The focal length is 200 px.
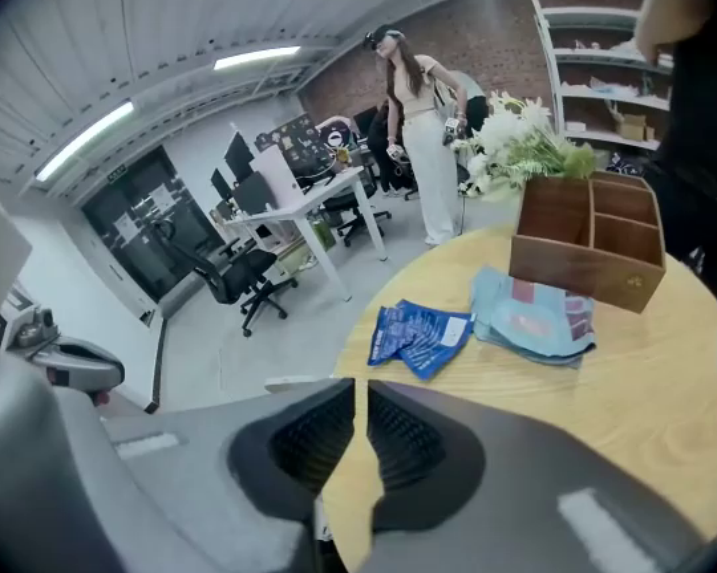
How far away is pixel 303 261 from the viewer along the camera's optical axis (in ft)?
6.962

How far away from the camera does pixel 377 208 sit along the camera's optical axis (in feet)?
8.557

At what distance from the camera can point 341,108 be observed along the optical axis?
10.331ft

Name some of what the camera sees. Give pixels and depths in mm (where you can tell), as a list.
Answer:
- pale blue packet (534,318): 177 mm
- blue wrapper (420,336): 228 mm
- round wooden table (647,385)

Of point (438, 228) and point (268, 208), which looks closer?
point (268, 208)

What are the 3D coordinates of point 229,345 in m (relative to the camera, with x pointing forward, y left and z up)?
(1.602, 1.174, -0.541)

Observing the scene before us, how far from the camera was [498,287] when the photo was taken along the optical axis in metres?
0.230

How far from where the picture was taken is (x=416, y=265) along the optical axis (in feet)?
1.151

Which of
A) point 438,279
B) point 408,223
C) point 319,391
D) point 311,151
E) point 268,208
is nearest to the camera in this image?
point 319,391

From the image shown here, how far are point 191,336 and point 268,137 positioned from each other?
2402mm

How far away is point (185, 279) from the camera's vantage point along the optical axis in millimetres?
3214

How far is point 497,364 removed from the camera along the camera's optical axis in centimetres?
18.1

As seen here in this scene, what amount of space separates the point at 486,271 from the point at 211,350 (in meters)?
2.221

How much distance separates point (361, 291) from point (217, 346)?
1.500 metres

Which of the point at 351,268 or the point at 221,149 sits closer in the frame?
the point at 351,268

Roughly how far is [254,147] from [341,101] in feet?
11.229

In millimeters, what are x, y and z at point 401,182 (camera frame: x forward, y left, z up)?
(2660, -624, 1508)

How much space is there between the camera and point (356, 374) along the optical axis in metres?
0.242
